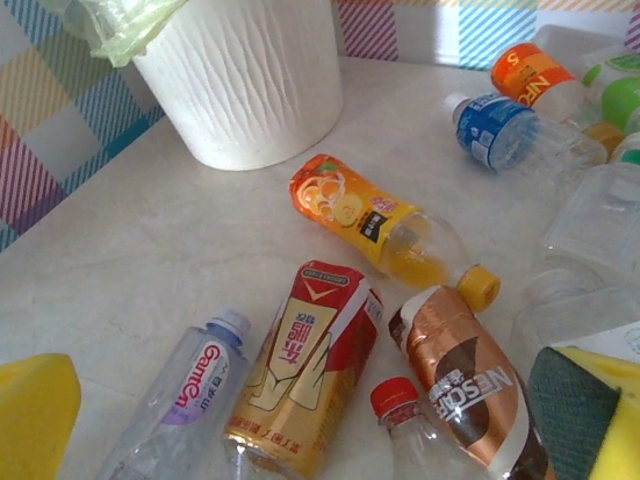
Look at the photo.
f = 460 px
Looking through the camera, the orange juice bottle near (x=414, y=246) is about 36 cm away.
The orange juice bottle near (x=414, y=246) measures 6 cm across.
The white label near (x=639, y=343) appears at a camera distance of 26 cm.
Measured along its longest side, the orange juice bottle near (x=414, y=246) is about 20 cm.
